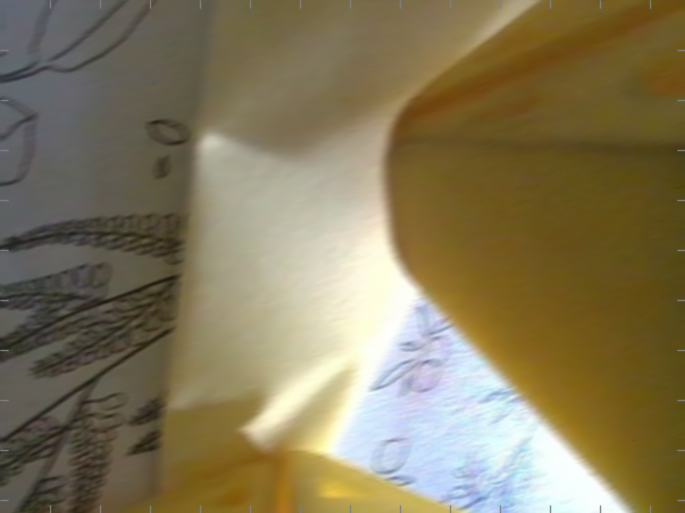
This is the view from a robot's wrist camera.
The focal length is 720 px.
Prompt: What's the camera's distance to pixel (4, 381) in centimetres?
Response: Estimated at 7 cm.

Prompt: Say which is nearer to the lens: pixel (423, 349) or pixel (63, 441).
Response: That would be pixel (63, 441).

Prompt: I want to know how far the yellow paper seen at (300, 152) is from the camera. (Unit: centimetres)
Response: It's 9 cm away.

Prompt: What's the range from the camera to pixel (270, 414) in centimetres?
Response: It's roughly 9 cm from the lens.

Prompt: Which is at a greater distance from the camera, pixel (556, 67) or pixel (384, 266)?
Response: The more distant is pixel (384, 266).

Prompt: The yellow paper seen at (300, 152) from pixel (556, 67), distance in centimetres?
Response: About 4 cm, straight-line.

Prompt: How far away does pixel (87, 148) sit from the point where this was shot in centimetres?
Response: Its depth is about 7 cm.

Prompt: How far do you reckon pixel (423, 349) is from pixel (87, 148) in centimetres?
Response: roughly 6 cm

